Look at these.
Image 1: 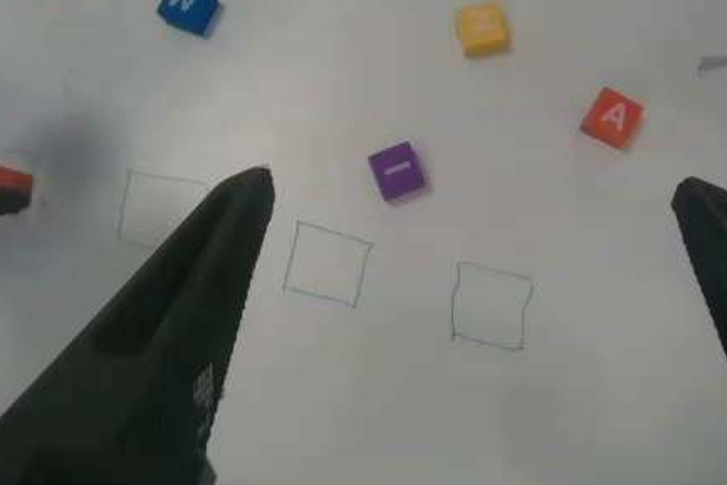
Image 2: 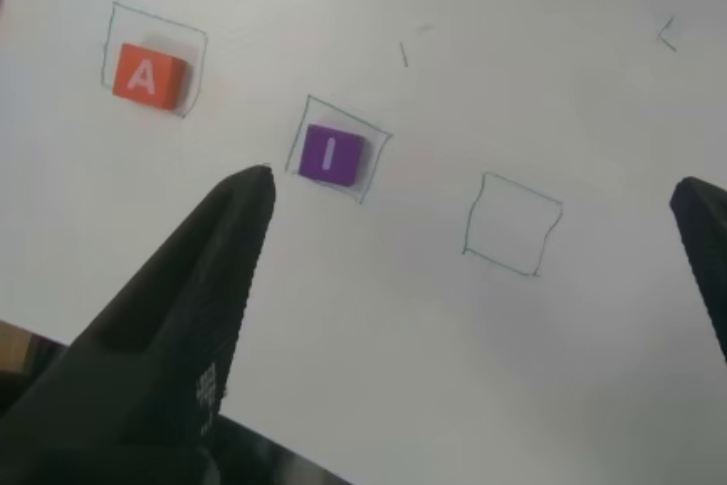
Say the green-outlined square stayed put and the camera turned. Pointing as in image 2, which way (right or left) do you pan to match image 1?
right
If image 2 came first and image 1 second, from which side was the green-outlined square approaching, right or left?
right
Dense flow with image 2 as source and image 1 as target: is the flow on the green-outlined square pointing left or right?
left
